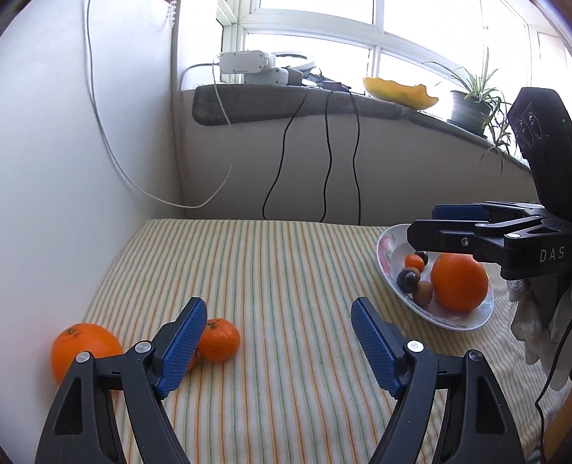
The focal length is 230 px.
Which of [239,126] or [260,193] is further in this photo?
[260,193]

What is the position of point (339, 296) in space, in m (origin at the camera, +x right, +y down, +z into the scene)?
(0.056, 0.067, 0.229)

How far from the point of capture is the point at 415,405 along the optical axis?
44 mm

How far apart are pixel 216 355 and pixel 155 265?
0.488ft

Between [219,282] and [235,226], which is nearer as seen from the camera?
[219,282]

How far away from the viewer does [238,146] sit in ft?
1.36

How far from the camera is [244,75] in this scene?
1.309ft

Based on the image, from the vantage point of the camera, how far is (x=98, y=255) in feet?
0.67

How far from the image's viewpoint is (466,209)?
0.17 m

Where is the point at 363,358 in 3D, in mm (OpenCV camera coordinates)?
(69, 110, 173)

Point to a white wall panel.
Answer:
(59, 177)

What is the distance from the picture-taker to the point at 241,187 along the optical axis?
1.503ft

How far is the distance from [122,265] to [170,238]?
76 mm

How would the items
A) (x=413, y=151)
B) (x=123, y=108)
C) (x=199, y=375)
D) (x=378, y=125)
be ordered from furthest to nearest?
(x=413, y=151)
(x=378, y=125)
(x=123, y=108)
(x=199, y=375)

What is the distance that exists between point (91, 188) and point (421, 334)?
390 millimetres

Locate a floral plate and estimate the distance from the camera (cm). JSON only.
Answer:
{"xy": [390, 248], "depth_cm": 26.7}

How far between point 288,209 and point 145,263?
0.32 m

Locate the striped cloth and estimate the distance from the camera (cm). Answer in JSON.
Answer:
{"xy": [284, 275], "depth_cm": 25.0}

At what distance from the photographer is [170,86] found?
0.34m

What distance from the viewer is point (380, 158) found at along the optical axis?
0.45 metres
